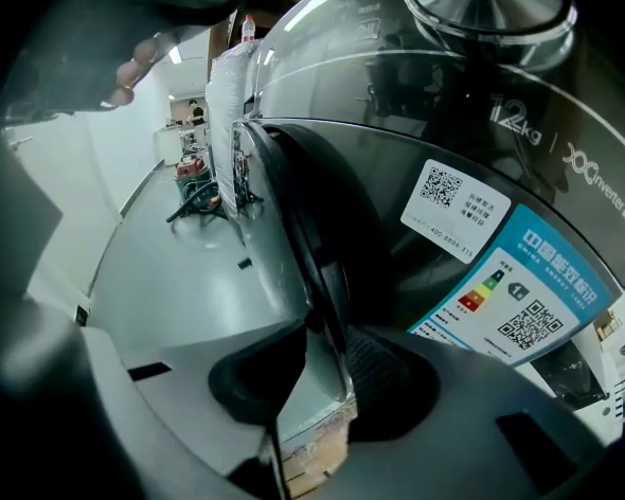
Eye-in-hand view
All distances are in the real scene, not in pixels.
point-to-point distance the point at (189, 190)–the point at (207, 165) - 29.1 centimetres
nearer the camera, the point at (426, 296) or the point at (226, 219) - the point at (426, 296)
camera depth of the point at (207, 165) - 116.2 centimetres
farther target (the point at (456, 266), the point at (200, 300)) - the point at (200, 300)
